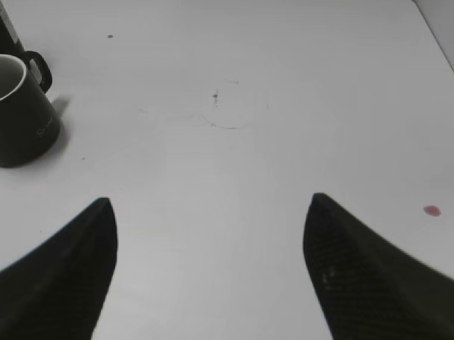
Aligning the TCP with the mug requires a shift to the left.
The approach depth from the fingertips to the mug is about 0.245 m.
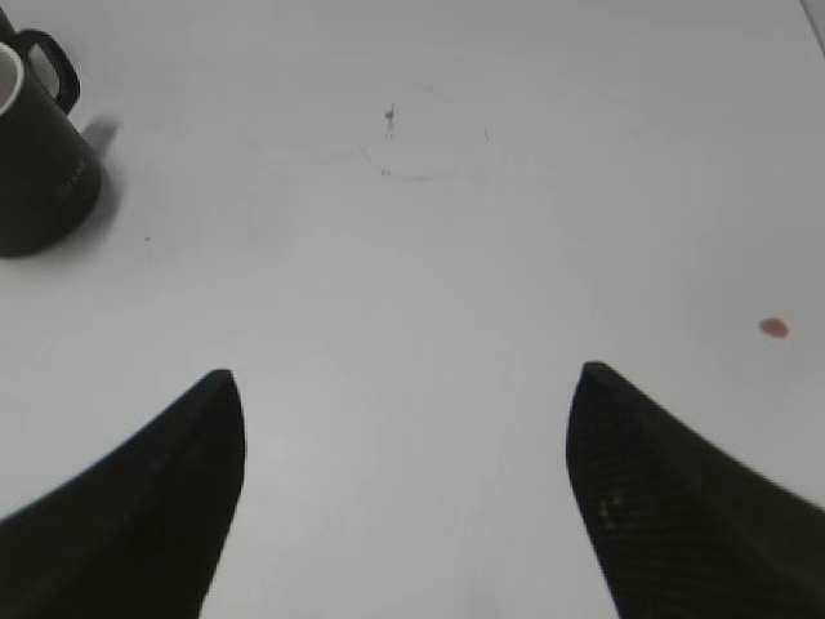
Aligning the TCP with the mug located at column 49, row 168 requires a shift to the left.
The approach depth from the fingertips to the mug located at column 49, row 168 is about 0.249 m.
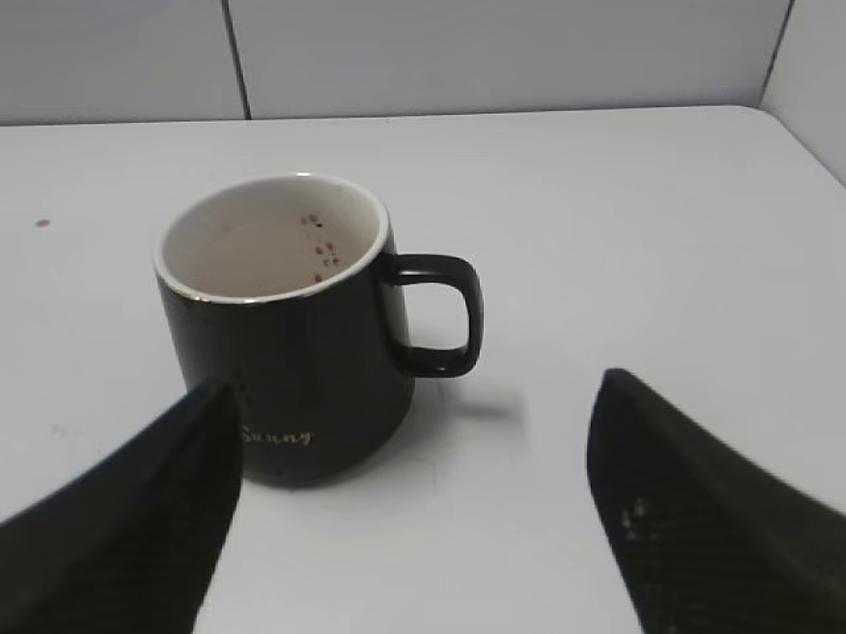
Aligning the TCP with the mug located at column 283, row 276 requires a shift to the left.
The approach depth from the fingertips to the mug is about 0.158 m.
